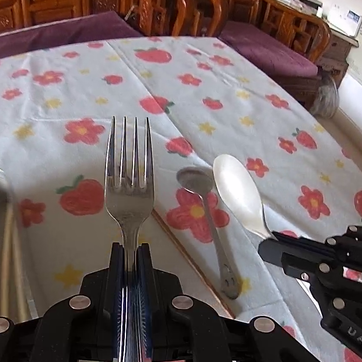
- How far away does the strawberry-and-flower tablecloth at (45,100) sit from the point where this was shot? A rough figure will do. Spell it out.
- Thirty-six centimetres
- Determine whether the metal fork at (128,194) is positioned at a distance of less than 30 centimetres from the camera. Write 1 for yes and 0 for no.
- 1
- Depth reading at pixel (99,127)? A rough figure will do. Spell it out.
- Thirty-four centimetres
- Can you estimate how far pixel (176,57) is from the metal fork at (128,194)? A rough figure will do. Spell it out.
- Forty-eight centimetres
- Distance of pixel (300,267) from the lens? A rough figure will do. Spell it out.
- Fourteen centimetres
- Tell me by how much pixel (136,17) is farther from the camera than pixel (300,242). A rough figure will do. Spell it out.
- Seventy-six centimetres
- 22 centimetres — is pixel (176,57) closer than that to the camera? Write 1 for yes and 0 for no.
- 0
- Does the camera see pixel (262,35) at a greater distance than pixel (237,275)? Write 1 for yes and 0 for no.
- 1
